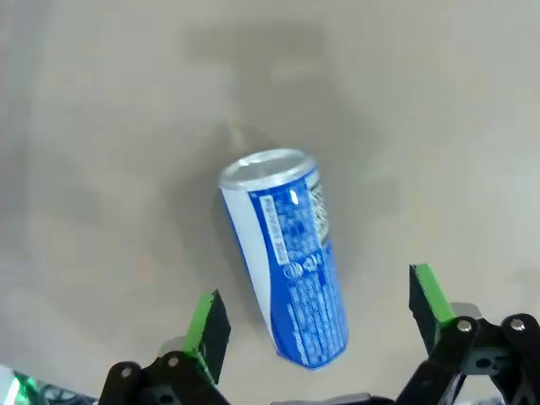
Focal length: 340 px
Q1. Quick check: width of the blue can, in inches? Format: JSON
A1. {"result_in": 1.9}

